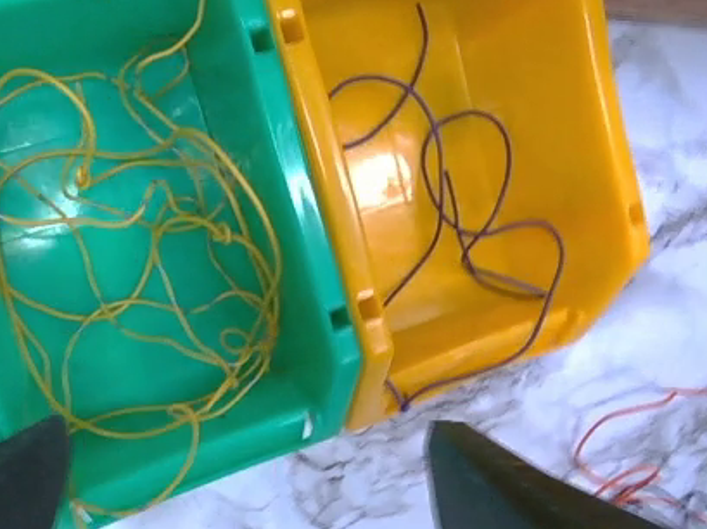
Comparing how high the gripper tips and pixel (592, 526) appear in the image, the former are higher.
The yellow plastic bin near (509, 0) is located 21 centimetres from the end effector's fingertips.
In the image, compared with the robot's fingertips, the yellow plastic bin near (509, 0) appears higher.
